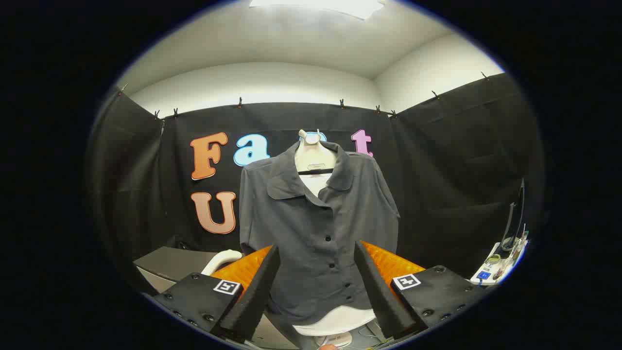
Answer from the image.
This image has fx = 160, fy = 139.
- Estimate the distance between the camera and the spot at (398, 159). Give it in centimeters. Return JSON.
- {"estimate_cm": 141.7}
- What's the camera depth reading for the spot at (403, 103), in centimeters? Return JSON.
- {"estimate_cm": 158.4}
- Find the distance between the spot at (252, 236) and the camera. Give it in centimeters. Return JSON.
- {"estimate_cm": 33.6}
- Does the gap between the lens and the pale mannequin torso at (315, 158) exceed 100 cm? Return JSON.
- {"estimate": false}
